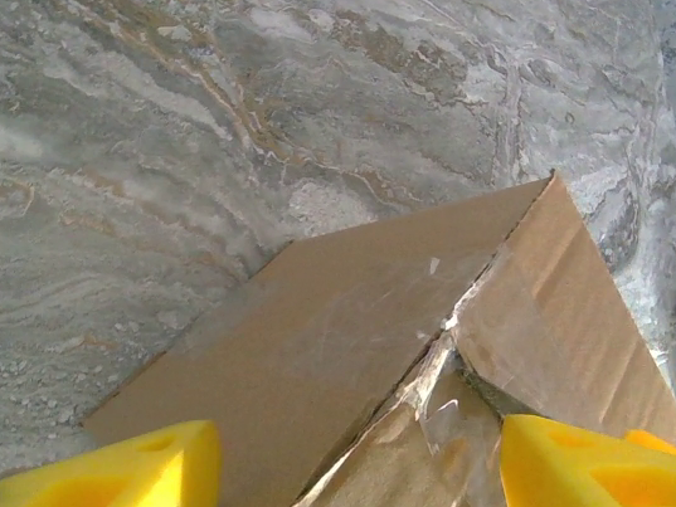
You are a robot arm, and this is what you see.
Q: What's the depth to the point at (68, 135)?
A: Approximately 220 mm
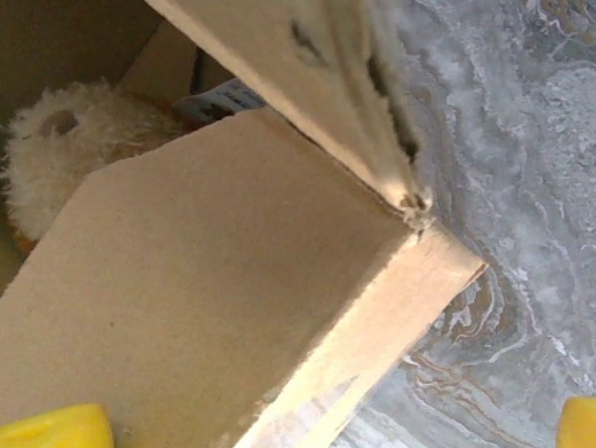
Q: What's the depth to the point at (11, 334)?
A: Approximately 113 mm
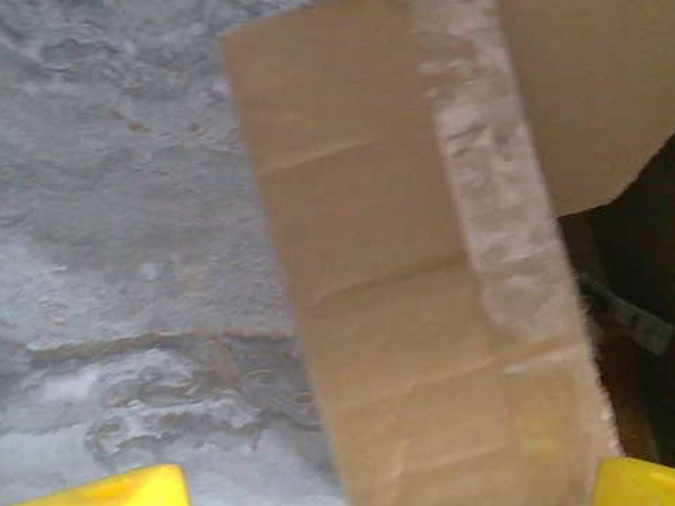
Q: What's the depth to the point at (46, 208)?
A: Approximately 330 mm
